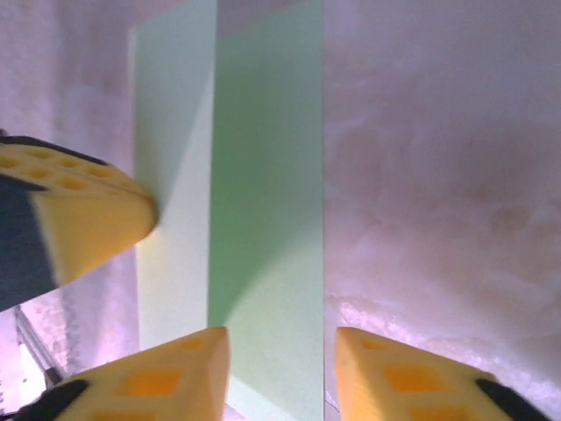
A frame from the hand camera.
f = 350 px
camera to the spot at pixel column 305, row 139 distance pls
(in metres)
0.135
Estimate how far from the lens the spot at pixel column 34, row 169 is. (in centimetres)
12.8
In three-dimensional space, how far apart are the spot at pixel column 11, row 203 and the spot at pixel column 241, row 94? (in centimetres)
9.7
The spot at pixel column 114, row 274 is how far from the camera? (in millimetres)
285
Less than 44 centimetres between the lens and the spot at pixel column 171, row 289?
Yep
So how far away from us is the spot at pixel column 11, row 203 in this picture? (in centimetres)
11.0
